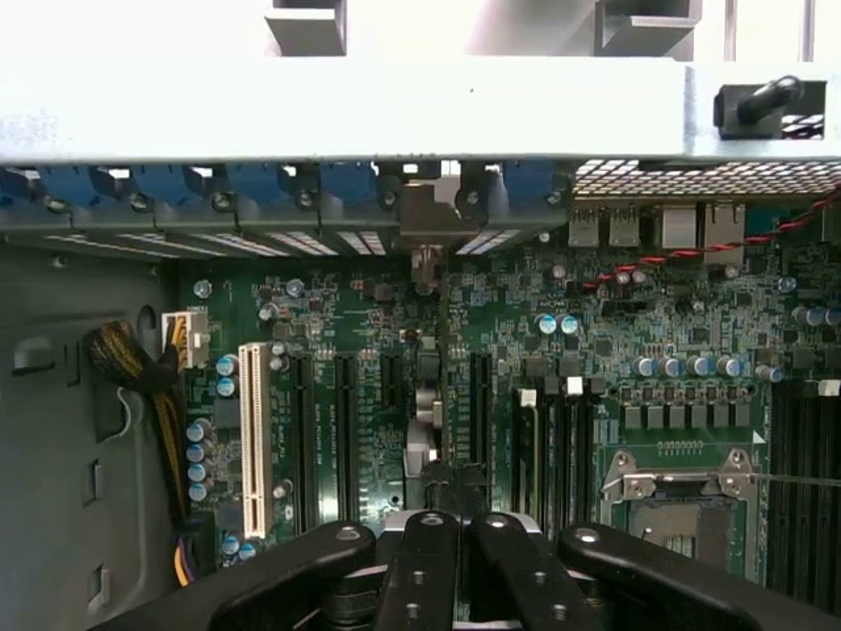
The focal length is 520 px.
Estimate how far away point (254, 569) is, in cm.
8.7
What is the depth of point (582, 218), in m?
0.219
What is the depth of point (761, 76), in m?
0.088
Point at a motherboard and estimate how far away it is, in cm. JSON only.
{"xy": [611, 401], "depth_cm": 23.9}
